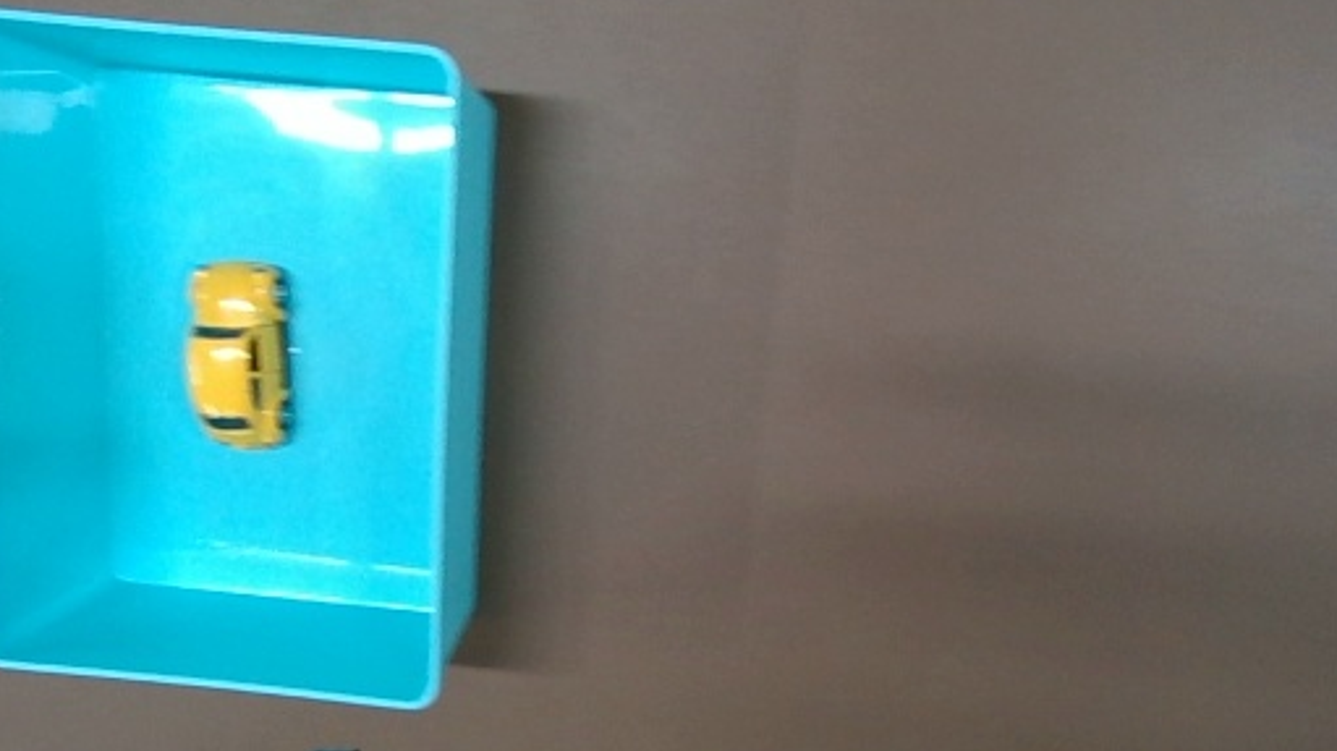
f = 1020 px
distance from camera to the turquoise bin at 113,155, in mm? 558 mm
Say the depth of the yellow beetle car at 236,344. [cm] 54.9 cm
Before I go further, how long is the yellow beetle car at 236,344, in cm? 10.2 cm
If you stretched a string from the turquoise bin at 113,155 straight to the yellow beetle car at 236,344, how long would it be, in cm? 12.9 cm
